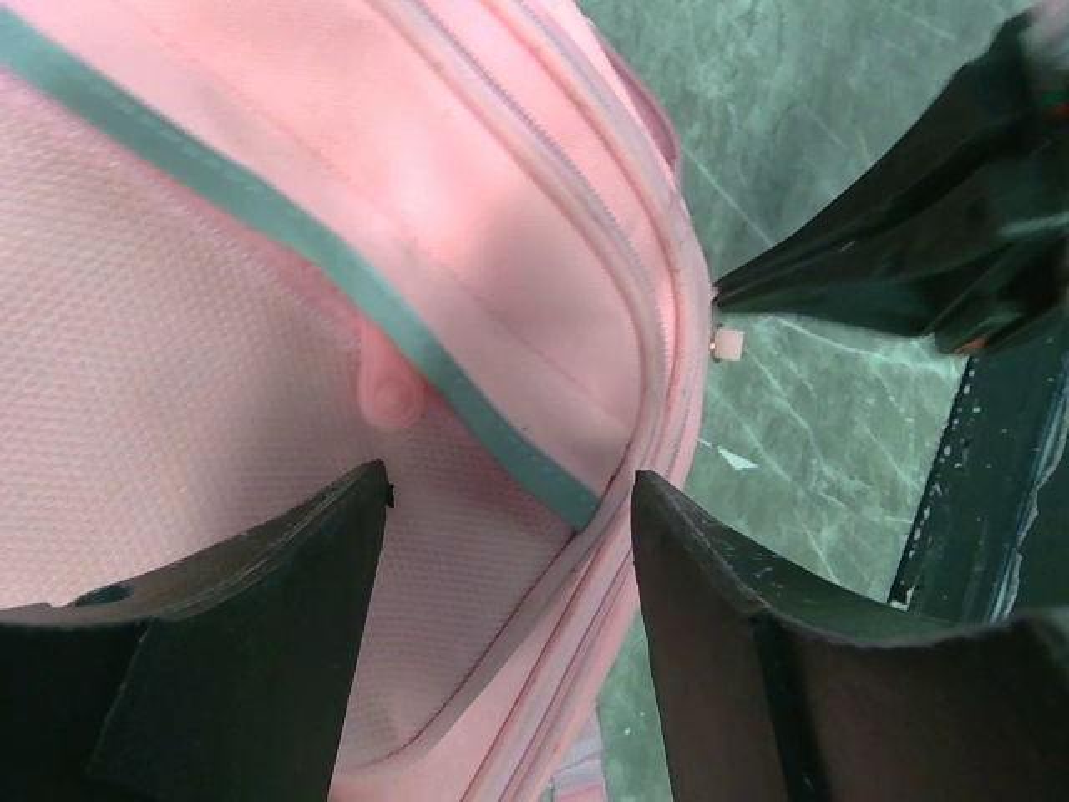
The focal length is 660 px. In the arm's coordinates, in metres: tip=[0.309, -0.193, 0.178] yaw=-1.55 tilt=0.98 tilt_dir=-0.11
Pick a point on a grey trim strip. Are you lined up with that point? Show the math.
Grey trim strip: at (369, 293)
Where the gripper would land if it went straight down: (503, 482)
Gap right in the image ~ -0.031 m
Gap up in the image ~ 0.040 m
Image right, in the arm's axes = (cos(yaw), sin(yaw)) = (cos(-1.55), sin(-1.55)) = (0.021, -1.000)
Image up, in the arm's axes = (-sin(yaw), cos(yaw)) = (1.000, 0.021)
Move = gap right * image right + gap up * image up = -0.031 * (0.021, -1.000) + 0.040 * (1.000, 0.021) = (0.039, 0.032) m
Target = tip + move = (0.309, -0.193) + (0.039, 0.032) = (0.348, -0.161) m
Distance to move = sqrt(0.039**2 + 0.032**2) = 0.050 m
Lined up (within 0.02 m)? 0.050 >= 0.02, so no
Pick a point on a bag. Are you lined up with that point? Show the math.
Bag: at (251, 251)
Where the gripper would land if it went straight down: (503, 482)
Gap right in the image ~ -0.055 m
Gap up in the image ~ 0.046 m
Image right, in the arm's axes = (cos(yaw), sin(yaw)) = (cos(-1.55), sin(-1.55)) = (0.021, -1.000)
Image up, in the arm's axes = (-sin(yaw), cos(yaw)) = (1.000, 0.021)
Move = gap right * image right + gap up * image up = -0.055 * (0.021, -1.000) + 0.046 * (1.000, 0.021) = (0.045, 0.056) m
Target = tip + move = (0.309, -0.193) + (0.045, 0.056) = (0.354, -0.137) m
Distance to move = sqrt(0.045**2 + 0.056**2) = 0.072 m
Lined up (within 0.02 m)? 0.072 >= 0.02, so no
